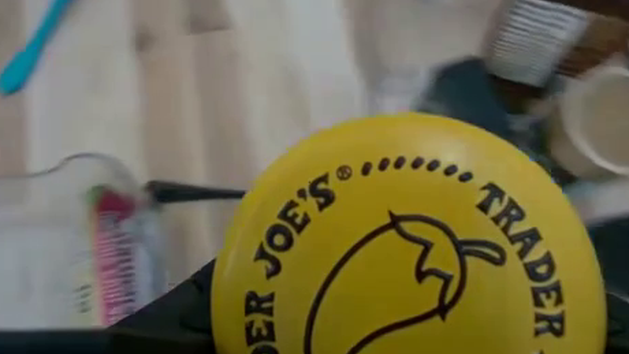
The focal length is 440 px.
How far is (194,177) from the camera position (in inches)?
13.42

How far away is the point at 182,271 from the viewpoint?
32.5 cm

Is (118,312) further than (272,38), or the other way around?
(272,38)

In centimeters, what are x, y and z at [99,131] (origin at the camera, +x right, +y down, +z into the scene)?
(-16.8, -3.5, 35.2)

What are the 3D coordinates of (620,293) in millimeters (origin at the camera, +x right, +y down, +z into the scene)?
(155, 59, 218)

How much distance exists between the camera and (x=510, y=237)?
0.176 ft

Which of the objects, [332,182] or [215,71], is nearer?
[332,182]

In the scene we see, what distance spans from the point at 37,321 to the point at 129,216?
147 millimetres

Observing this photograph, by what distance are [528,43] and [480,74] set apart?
38 mm

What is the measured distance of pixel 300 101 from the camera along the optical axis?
35.3cm

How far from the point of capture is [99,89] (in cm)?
36.0

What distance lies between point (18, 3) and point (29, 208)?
17.9cm

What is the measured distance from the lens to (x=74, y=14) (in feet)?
1.235

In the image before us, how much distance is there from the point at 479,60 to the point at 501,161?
9.06 inches

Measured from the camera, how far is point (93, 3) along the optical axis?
1.241 feet

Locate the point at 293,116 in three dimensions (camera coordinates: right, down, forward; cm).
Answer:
(-1.6, -4.7, 35.0)

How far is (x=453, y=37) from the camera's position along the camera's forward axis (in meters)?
0.361

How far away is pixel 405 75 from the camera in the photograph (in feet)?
1.165

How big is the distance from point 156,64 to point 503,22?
0.263 m

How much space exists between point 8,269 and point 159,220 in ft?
0.366

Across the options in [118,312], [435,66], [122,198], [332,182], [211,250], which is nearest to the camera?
[332,182]

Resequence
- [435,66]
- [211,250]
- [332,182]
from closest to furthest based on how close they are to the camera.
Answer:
1. [332,182]
2. [211,250]
3. [435,66]

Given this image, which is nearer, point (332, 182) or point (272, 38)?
point (332, 182)
